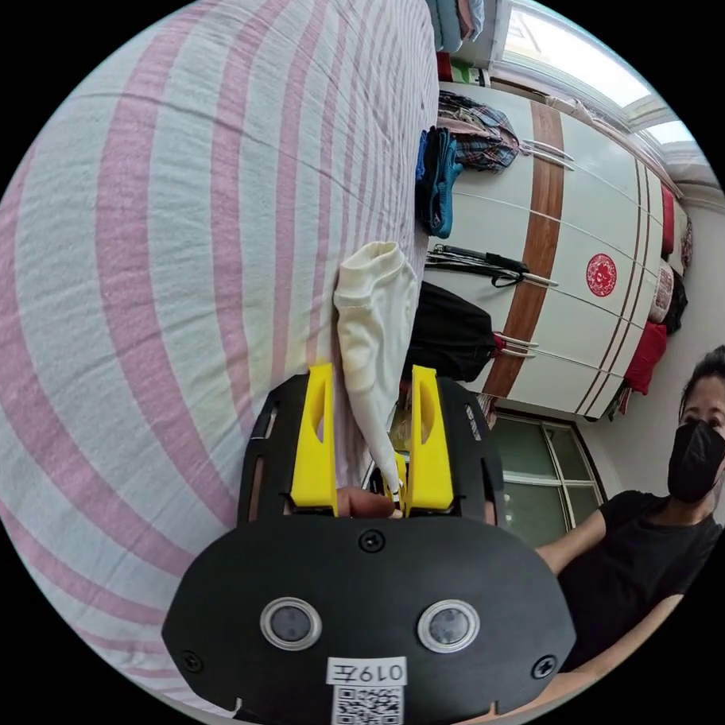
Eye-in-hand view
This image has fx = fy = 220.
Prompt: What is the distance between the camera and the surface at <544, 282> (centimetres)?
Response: 96 cm

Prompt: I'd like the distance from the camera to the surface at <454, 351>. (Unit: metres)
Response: 1.20 m

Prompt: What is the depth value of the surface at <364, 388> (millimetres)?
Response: 162 mm

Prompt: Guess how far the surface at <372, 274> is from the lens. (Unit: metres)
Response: 0.14 m

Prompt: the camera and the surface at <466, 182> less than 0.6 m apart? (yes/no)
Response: no

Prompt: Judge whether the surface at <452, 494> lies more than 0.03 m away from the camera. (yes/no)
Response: yes

